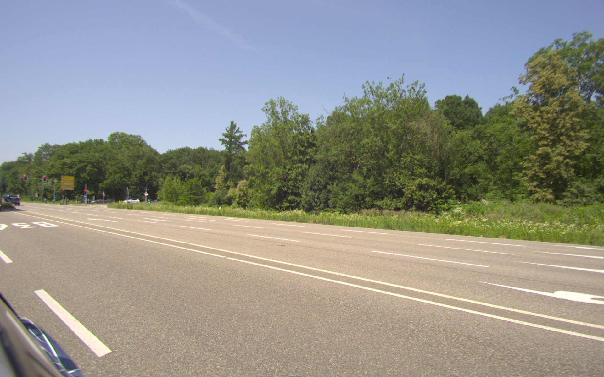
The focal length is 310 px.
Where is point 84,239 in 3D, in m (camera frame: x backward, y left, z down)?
(-10.98, 7.44, 1.76)

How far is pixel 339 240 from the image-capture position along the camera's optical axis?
13.0 m

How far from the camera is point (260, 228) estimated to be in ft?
62.4

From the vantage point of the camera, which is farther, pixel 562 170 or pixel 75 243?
pixel 562 170

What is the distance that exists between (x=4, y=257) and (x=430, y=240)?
15019 millimetres

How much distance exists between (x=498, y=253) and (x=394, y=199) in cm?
2333

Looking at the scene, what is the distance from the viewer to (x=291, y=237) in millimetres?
13534

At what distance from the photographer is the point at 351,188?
3419cm

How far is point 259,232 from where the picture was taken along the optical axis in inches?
624

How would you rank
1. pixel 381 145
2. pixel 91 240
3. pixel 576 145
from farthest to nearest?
1. pixel 381 145
2. pixel 576 145
3. pixel 91 240

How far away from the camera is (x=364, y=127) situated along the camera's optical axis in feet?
110

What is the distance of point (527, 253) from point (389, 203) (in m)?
21.9

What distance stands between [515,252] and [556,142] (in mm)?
21453

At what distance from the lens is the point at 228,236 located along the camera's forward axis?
42.1 ft

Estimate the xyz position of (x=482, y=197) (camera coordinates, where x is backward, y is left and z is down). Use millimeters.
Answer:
(-30480, -17981, 977)

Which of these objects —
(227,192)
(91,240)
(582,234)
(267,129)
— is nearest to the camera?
(91,240)

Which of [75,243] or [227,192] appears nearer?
[75,243]

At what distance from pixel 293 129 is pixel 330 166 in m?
6.96

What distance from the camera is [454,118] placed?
60.1m

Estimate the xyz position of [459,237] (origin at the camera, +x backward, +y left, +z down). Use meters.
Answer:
(-17.30, -8.95, 2.66)

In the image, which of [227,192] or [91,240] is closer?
[91,240]

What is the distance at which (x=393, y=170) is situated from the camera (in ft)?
105

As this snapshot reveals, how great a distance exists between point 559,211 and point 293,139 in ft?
92.8
